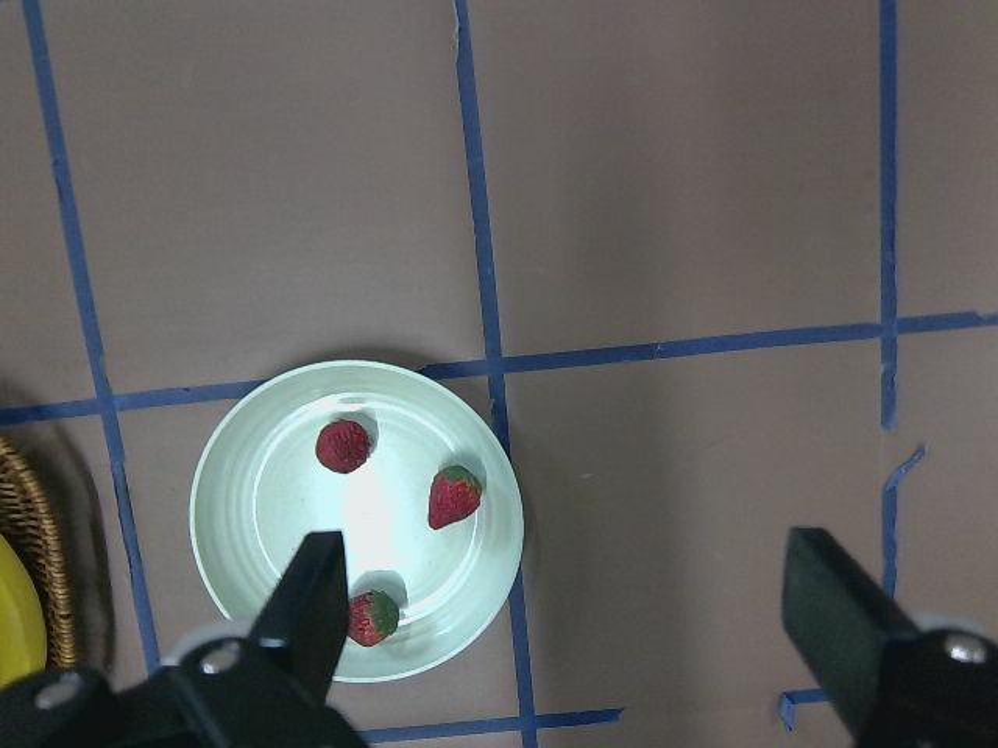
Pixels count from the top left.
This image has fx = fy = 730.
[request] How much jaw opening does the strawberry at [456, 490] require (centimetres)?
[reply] Approx. 3.0 centimetres
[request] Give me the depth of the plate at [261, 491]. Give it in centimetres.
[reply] Approx. 44.4 centimetres
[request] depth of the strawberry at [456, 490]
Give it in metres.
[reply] Approx. 0.419 metres
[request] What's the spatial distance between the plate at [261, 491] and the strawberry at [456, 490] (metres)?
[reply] Approx. 0.123 metres
